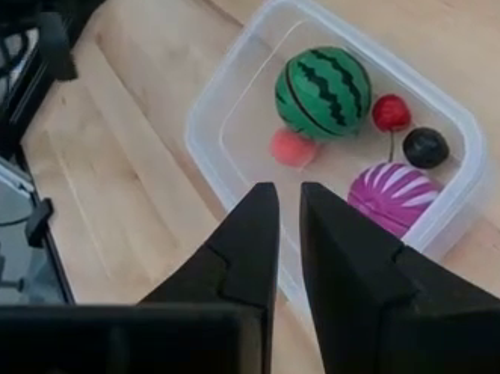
[request] I'd like to know the width of the striped green toy watermelon. (Unit: inches) Digits only.
[reply] 2.3
[request] How far off is the small pink ball at (292, 147) from the striped green toy watermelon at (322, 89)? (Unit: inches) Digits only.
[reply] 2.4
